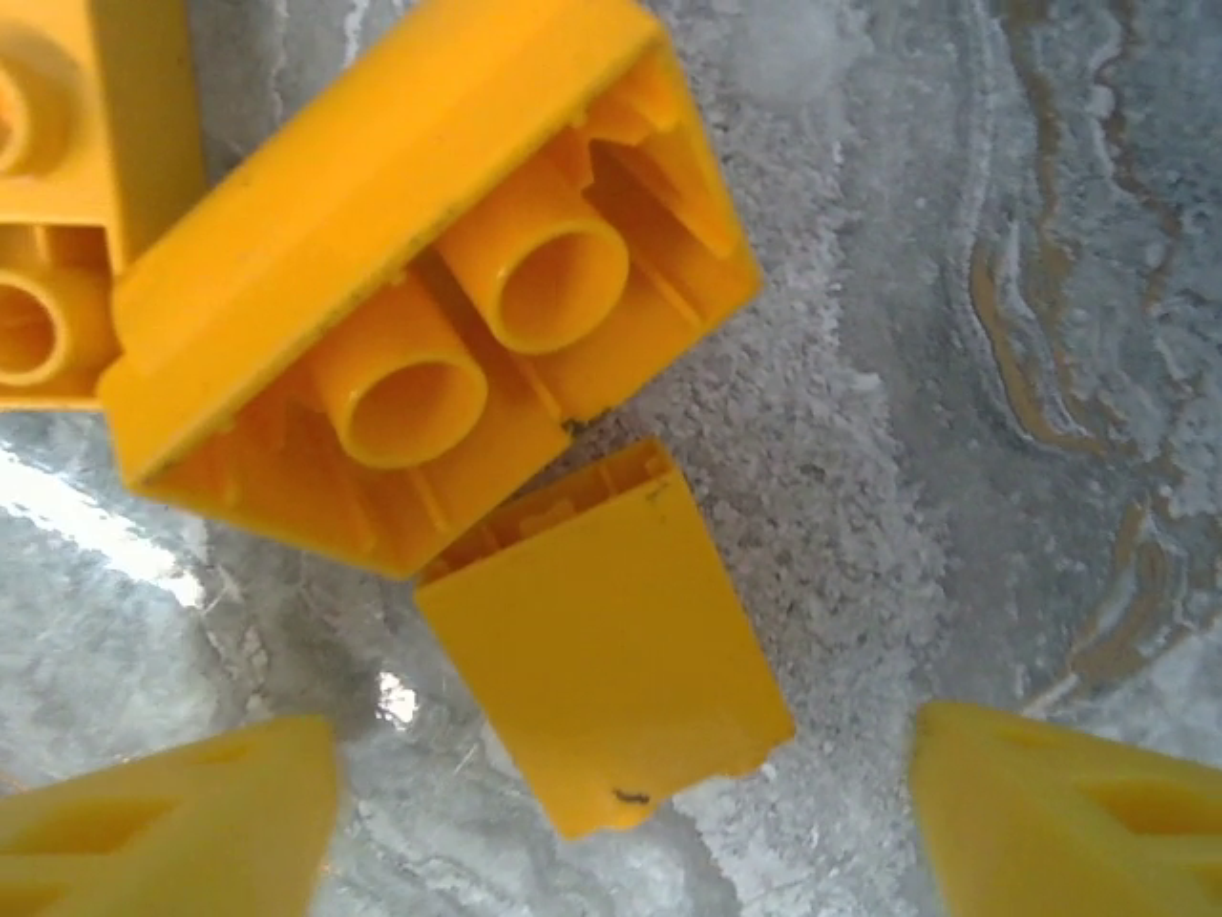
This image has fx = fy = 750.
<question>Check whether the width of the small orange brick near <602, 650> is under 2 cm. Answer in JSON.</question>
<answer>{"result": false}</answer>
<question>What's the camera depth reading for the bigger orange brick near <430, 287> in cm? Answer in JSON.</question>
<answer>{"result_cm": 6.8}</answer>
